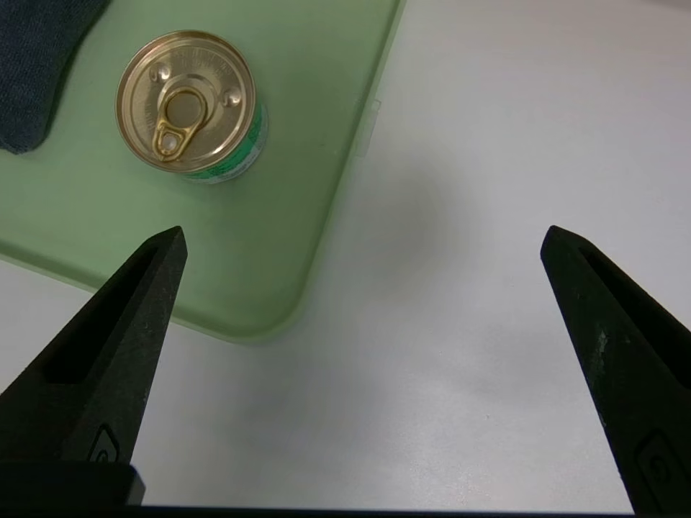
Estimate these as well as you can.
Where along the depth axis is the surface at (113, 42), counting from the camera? 24.8 cm
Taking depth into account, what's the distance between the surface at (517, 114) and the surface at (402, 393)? 15.1 cm
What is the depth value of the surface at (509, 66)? 24.0 cm
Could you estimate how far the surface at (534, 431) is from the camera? 22.8 cm
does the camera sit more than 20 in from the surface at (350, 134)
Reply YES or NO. NO
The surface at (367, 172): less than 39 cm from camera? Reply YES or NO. YES
